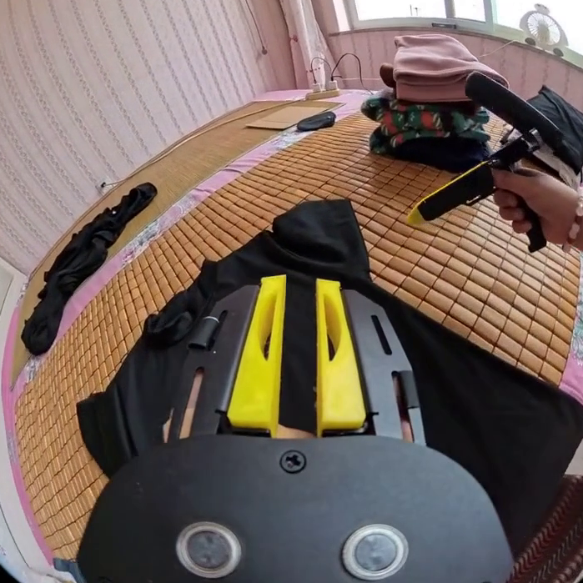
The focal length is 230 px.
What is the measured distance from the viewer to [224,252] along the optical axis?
0.438 meters

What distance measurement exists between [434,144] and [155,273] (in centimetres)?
70.2

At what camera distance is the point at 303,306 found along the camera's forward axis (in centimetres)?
32.1

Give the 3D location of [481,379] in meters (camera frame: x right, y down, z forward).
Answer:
(0.212, 0.104, 0.200)

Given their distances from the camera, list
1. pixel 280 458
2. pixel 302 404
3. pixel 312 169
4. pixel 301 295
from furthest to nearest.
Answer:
1. pixel 312 169
2. pixel 301 295
3. pixel 302 404
4. pixel 280 458

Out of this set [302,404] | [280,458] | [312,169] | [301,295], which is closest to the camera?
[280,458]

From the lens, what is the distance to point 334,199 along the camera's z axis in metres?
0.423

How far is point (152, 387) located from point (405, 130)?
728 millimetres

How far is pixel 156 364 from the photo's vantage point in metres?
0.330

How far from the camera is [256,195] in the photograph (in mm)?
524

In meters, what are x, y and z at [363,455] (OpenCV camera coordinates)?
(0.017, 0.041, 0.049)

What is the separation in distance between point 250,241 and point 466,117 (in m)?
0.553

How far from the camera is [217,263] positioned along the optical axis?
400 millimetres

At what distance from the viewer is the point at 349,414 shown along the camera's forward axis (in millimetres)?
64

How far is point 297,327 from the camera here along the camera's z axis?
30.5 centimetres

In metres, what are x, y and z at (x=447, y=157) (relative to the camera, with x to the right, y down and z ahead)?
(0.351, -0.299, 0.400)

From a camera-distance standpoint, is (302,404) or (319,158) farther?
(319,158)

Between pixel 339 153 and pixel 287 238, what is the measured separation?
0.353m

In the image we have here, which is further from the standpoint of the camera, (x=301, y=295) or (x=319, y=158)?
(x=319, y=158)

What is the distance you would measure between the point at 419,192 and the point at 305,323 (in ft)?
1.130

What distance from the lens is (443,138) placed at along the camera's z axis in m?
0.401

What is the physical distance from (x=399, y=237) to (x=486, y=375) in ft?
0.796

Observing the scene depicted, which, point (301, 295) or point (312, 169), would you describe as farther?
point (312, 169)
